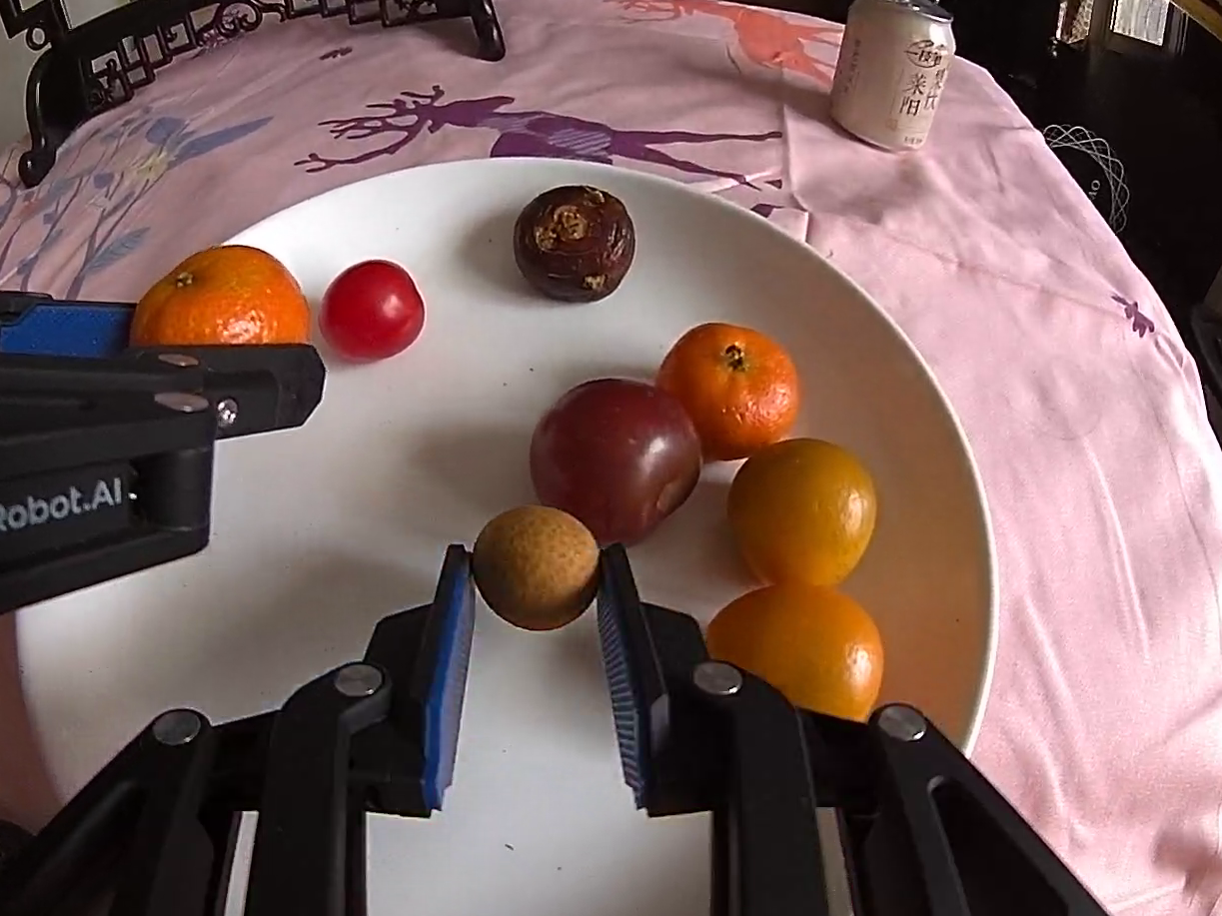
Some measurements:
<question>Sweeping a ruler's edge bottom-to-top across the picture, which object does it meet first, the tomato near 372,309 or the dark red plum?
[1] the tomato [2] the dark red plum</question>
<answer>[2] the dark red plum</answer>
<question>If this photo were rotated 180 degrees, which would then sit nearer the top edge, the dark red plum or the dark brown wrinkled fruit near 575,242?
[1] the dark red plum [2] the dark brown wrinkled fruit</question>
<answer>[1] the dark red plum</answer>
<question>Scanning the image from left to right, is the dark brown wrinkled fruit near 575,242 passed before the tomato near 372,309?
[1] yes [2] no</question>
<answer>[2] no</answer>
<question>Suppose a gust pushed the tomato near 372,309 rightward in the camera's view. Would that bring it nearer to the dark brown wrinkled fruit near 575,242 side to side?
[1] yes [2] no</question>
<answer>[1] yes</answer>
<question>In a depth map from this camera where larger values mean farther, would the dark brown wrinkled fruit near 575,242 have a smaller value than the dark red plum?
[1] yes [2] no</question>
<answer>[2] no</answer>
